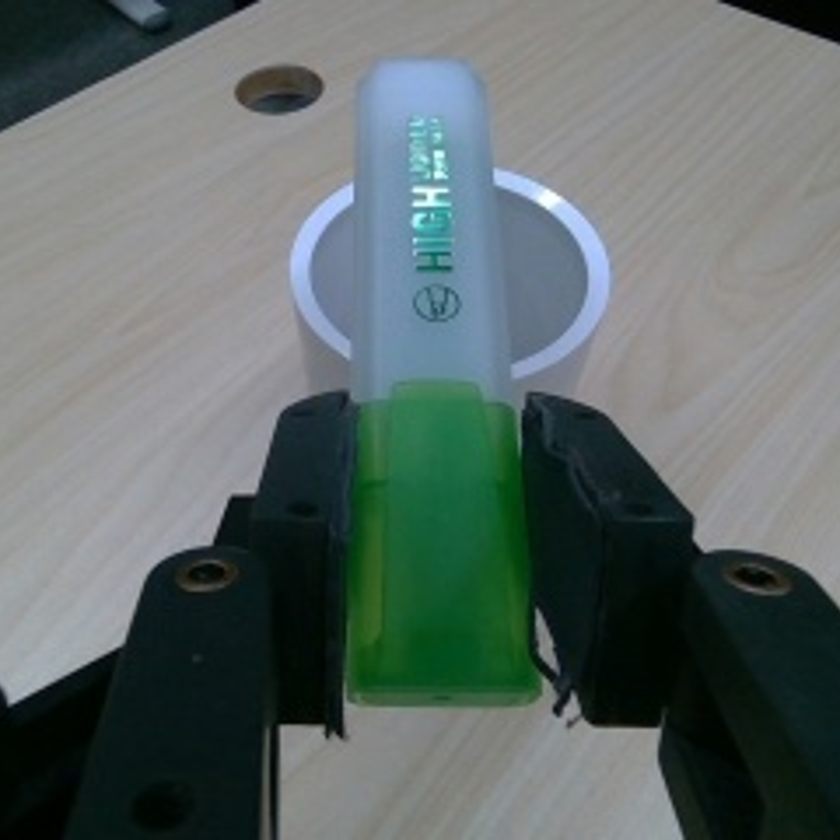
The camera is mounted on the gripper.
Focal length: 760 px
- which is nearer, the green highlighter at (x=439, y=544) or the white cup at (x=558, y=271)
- Depth-wise, of the green highlighter at (x=439, y=544) and the white cup at (x=558, y=271), the nearer is the green highlighter.
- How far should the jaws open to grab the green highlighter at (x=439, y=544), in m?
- A grasp on the green highlighter at (x=439, y=544) requires a jaw opening of about 0.020 meters.
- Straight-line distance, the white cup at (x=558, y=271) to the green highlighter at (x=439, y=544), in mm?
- In the real scene, the white cup at (x=558, y=271) and the green highlighter at (x=439, y=544) are separated by 158 millimeters, point to point.
